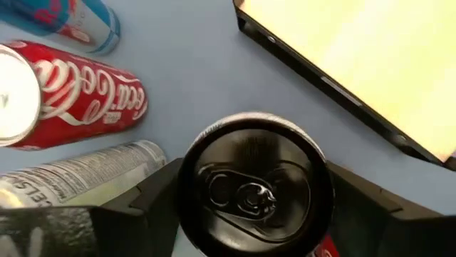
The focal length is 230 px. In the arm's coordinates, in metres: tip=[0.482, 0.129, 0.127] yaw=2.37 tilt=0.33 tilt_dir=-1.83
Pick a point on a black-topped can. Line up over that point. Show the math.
Black-topped can: at (255, 195)
Spot straight below the gripper: (253, 169)
Offset right in the image ≈ 0.003 m
Offset up in the image ≈ -0.001 m
Image right, in the arm's axes = (cos(yaw), sin(yaw)) = (cos(2.37), sin(2.37)) = (-0.717, 0.697)
Image up, in the arm's axes = (-sin(yaw), cos(yaw)) = (-0.697, -0.717)
Move = offset right × image right + offset up × image up = 0.003 × (-0.717, 0.697) + (-0.001) × (-0.697, -0.717) = (-0.001, 0.003) m
Goal = tip + move = (0.482, 0.129) + (-0.001, 0.003) = (0.481, 0.132) m
Distance to move = √((-0.001)² + 0.003²) = 0.003 m
Lined up already (within 0.02 m)? 0.003 < 0.02, so yes
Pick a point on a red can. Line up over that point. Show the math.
Red can: at (73, 99)
Spot straight below the gripper: (253, 169)
Offset right in the image ≈ -0.110 m
Offset up in the image ≈ 0.034 m
Image right, in the arm's axes = (cos(yaw), sin(yaw)) = (cos(2.37), sin(2.37)) = (-0.717, 0.697)
Image up, in the arm's axes = (-sin(yaw), cos(yaw)) = (-0.697, -0.717)
Move = offset right × image right + offset up × image up = -0.110 × (-0.717, 0.697) + 0.034 × (-0.697, -0.717) = (0.055, -0.101) m
Goal = tip + move = (0.482, 0.129) + (0.055, -0.101) = (0.537, 0.028) m
Distance to move = √(0.055² + (-0.101)²) = 0.115 m
Lined up already (within 0.02 m)? 0.115 ≥ 0.02, so no
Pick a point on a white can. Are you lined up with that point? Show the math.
White can: at (86, 179)
Spot straight below the gripper: (253, 169)
Offset right in the image ≈ -0.098 m
Offset up in the image ≈ -0.013 m
Image right, in the arm's axes = (cos(yaw), sin(yaw)) = (cos(2.37), sin(2.37)) = (-0.717, 0.697)
Image up, in the arm's axes = (-sin(yaw), cos(yaw)) = (-0.697, -0.717)
Move = offset right × image right + offset up × image up = -0.098 × (-0.717, 0.697) + (-0.013) × (-0.697, -0.717) = (0.079, -0.059) m
Goal = tip + move = (0.482, 0.129) + (0.079, -0.059) = (0.561, 0.070) m
Distance to move = √(0.079² + (-0.059)²) = 0.099 m
Lined up (within 0.02 m)? 0.099 ≥ 0.02, so no
